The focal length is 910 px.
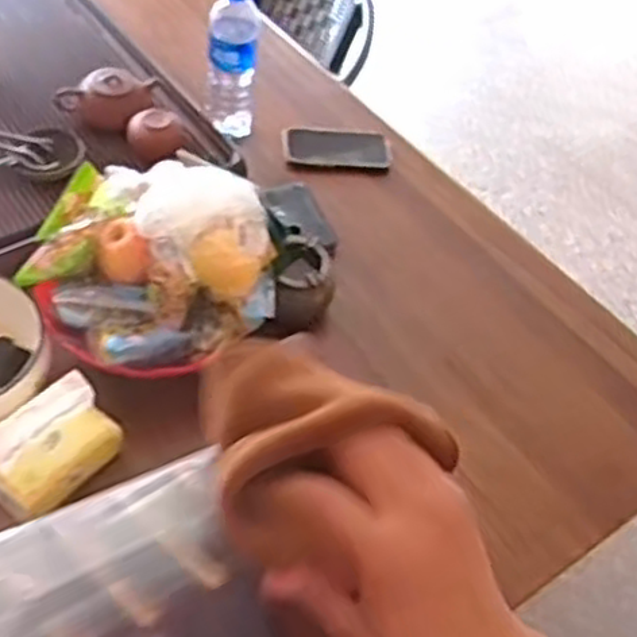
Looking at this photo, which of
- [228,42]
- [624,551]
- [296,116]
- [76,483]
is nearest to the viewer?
[76,483]

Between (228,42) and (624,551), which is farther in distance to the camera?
(624,551)

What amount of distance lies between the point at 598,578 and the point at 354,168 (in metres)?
0.927

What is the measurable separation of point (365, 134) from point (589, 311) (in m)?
0.402

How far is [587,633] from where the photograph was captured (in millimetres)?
1650

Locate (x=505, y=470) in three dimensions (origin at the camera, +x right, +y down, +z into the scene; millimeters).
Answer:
(196, 159, 987)

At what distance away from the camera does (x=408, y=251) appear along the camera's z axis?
1202 mm

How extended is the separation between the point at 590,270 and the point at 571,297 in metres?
1.170

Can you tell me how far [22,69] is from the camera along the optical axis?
4.164 ft

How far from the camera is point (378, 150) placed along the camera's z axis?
1303 millimetres

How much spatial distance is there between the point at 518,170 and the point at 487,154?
0.094 metres

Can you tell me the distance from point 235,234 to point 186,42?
0.630 metres

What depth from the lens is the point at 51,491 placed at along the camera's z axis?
85.5 centimetres

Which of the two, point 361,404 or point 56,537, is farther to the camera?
point 361,404

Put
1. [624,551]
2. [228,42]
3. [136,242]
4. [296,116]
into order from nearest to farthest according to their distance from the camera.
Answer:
[136,242] → [228,42] → [296,116] → [624,551]

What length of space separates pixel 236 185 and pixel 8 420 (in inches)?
13.05

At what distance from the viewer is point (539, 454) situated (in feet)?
3.390

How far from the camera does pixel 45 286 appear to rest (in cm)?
99.2

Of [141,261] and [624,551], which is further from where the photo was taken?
[624,551]

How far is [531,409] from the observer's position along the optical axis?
1058 millimetres

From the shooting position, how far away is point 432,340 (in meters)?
1.107

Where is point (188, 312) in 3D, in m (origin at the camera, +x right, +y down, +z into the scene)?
(-0.139, -0.007, 0.960)

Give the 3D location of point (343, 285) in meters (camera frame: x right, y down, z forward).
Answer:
(0.031, -0.043, 1.155)
